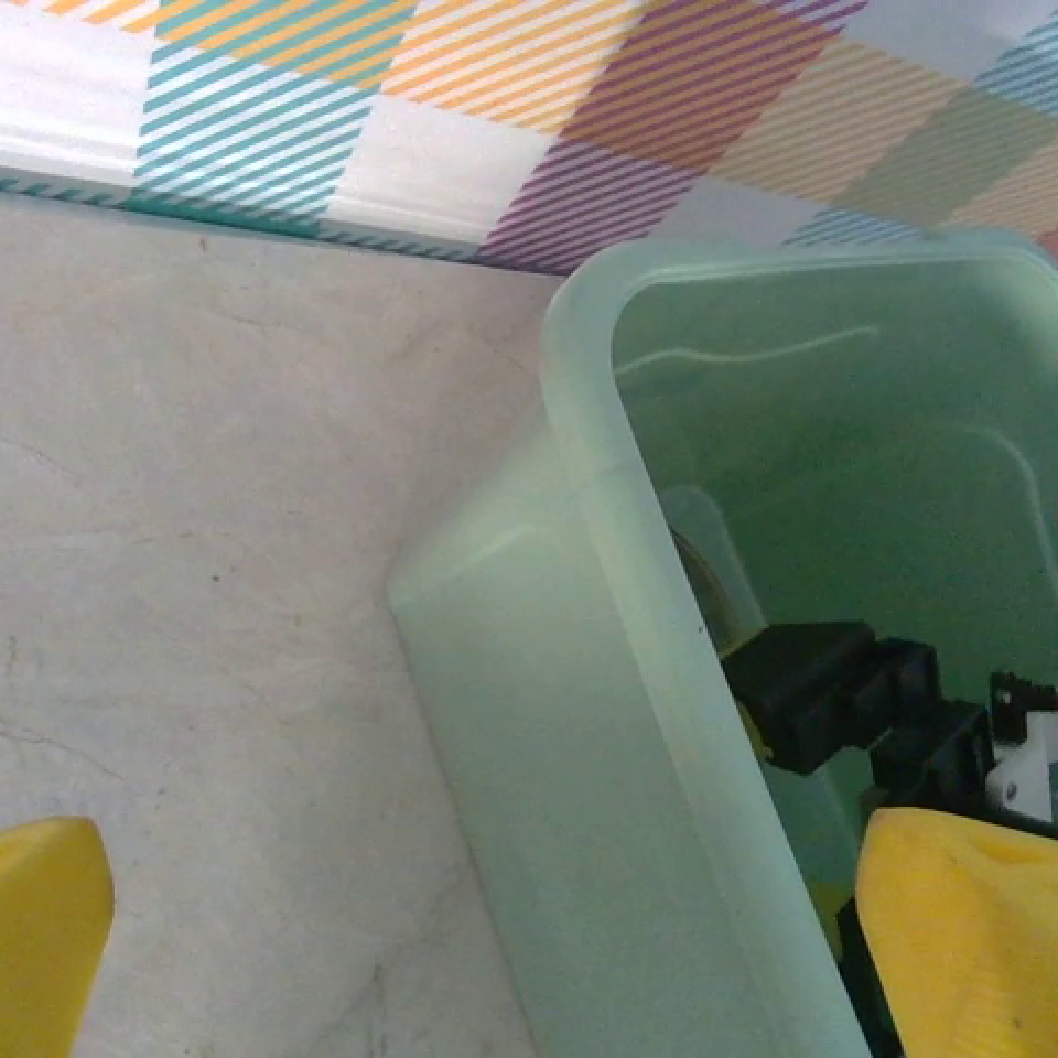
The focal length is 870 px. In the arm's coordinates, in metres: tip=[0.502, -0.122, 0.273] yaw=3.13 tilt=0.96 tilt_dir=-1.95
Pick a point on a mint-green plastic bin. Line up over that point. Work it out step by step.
Mint-green plastic bin: pixel (900, 439)
Spot straight below the gripper: (152, 898)
Error right in the picture ~ 0.269 m
Error up in the picture ~ 0.182 m
Picture right, in the arm's axes = (cos(yaw), sin(yaw)) = (cos(3.13), sin(3.13)) = (-1.000, 0.012)
Picture up, in the arm's axes = (-sin(yaw), cos(yaw)) = (-0.012, -1.000)
Move = error right * picture right + error up * picture up = 0.269 * (-1.000, 0.012) + 0.182 * (-0.012, -1.000) = (-0.271, -0.179) m
Target = tip + move = (0.502, -0.122) + (-0.271, -0.179) = (0.231, -0.301) m
Length of the move = sqrt((-0.271)**2 + (-0.179)**2) = 0.325 m
Already lined up (within 0.02 m)? 0.325 >= 0.02, so no
